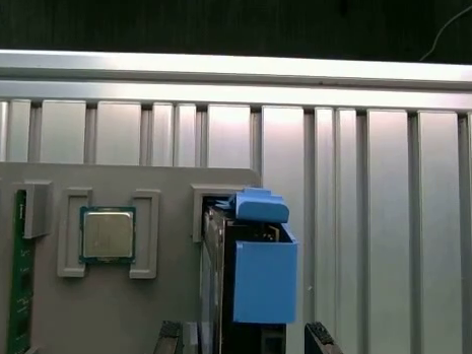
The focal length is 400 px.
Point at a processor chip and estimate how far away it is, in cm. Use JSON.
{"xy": [107, 234], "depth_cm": 26.0}
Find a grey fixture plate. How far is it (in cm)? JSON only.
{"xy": [116, 308], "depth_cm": 26.9}
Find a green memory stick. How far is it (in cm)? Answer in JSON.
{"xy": [20, 291], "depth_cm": 25.0}
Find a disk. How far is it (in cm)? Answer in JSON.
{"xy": [248, 285], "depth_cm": 12.8}
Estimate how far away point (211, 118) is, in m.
0.290
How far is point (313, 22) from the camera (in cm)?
110.4
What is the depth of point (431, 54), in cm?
112.7
